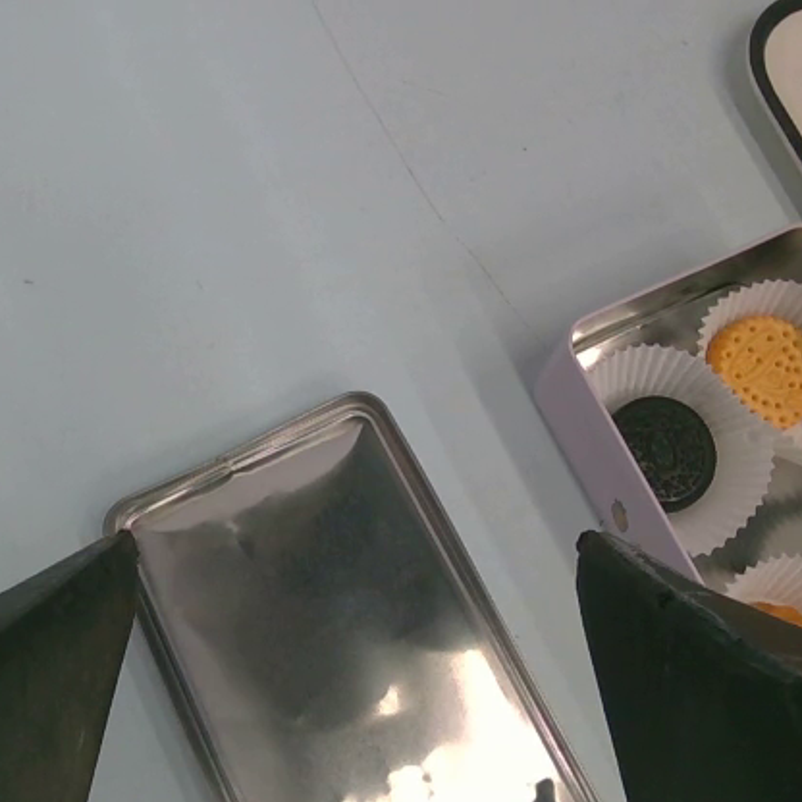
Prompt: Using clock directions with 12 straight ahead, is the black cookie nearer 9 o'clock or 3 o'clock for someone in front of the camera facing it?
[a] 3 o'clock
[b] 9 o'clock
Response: [b]

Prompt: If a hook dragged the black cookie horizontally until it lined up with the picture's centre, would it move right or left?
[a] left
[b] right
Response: [a]

